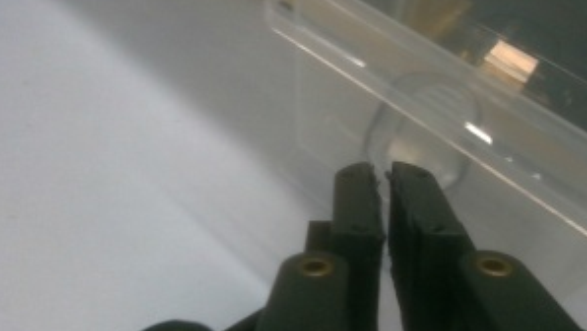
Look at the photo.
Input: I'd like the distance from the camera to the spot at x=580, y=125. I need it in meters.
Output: 0.18 meters
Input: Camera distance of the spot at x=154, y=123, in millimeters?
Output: 214 millimeters
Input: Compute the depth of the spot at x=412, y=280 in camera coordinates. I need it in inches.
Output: 3 inches
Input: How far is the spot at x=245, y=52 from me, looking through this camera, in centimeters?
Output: 25 centimeters
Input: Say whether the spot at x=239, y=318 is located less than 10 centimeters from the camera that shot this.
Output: No
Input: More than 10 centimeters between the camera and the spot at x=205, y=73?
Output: Yes
